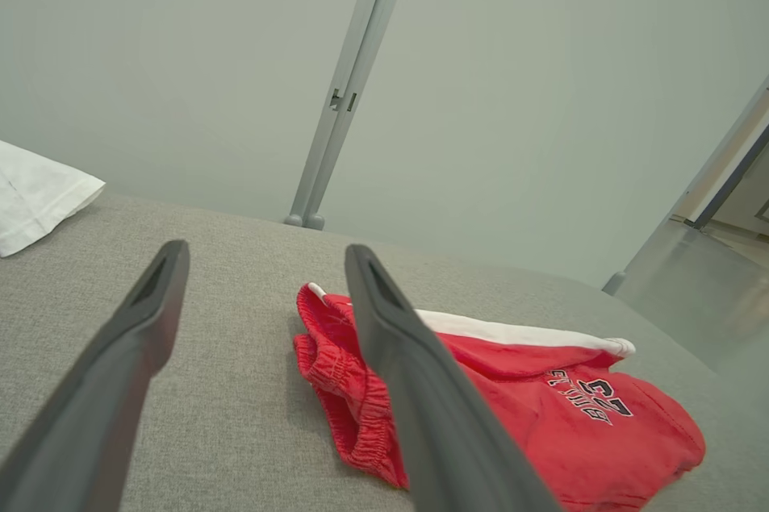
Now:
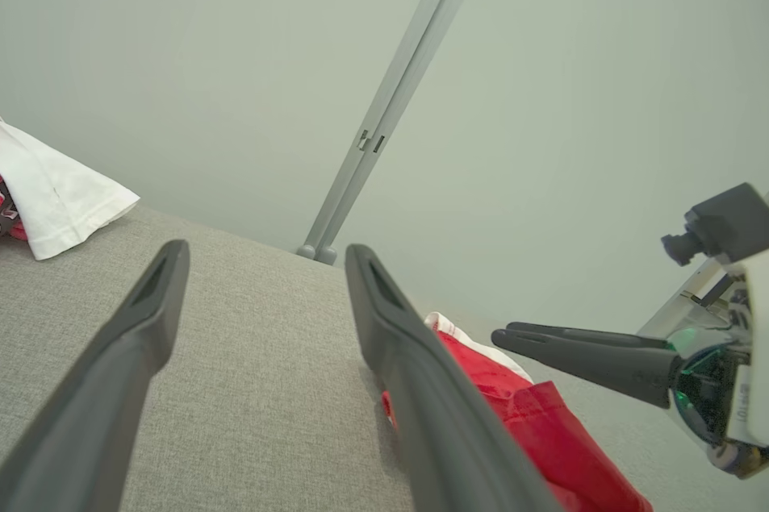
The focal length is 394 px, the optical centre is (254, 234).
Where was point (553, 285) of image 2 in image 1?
[543, 223]
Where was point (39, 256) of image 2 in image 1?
[3, 252]
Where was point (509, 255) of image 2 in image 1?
[496, 198]
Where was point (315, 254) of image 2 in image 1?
[301, 222]
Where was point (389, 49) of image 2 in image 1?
[348, 1]
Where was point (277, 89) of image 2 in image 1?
[239, 57]
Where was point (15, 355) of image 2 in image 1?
out of view
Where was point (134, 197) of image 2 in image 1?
[99, 183]
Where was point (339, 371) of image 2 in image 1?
hidden
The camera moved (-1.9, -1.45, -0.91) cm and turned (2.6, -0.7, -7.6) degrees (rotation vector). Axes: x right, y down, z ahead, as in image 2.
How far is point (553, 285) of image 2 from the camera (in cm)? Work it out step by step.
Match in image 1: (543, 223)
Lens distortion: small
Corrected for the turn = (543, 223) rotated by (-2.6, 0.7, 7.6) degrees = (549, 280)
Parallax in y = 280 - 285 = -5 px, too small to triangulate
Depth by eye ≈ 91.0 cm
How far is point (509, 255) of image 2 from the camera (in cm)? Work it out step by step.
Match in image 1: (496, 198)
Lens distortion: small
Corrected for the turn = (496, 198) rotated by (-2.6, 0.7, 7.6) degrees = (504, 249)
Parallax in y = 249 - 255 = -6 px, too small to triangulate
Depth by eye ≈ 86.3 cm
